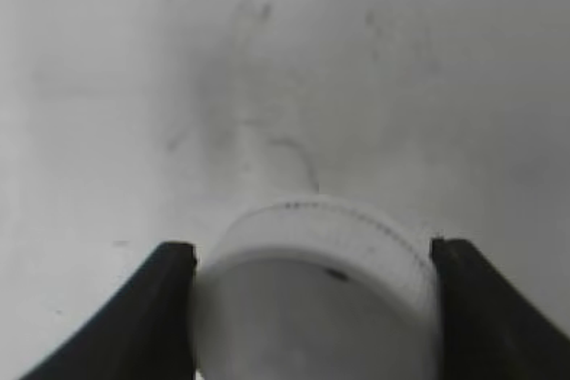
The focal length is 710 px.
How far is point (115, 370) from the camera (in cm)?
8.0
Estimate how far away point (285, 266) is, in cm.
9.6
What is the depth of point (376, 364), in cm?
9.8
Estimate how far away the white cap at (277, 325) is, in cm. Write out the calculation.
True span ≈ 3.6 cm
Edge pixels: (190, 325), (440, 325)
Span in pixels = 440 − 190 = 250 px
Distance from the camera = focal length × true span / span in pixels = 710 × 3.6 / 250 = 10.2 cm
